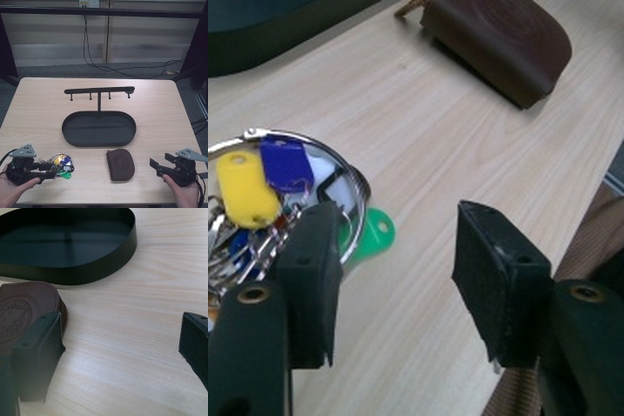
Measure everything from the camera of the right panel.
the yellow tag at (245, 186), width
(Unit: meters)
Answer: Best guess: 0.019 m.
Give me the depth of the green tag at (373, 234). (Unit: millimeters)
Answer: It's about 180 mm away.
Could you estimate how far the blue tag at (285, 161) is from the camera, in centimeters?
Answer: Roughly 17.2 cm from the viewpoint.
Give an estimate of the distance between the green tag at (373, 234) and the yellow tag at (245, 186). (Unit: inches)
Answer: Looks like 2.5 in.
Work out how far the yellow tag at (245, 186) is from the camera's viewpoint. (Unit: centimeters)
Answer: Roughly 15.8 cm.
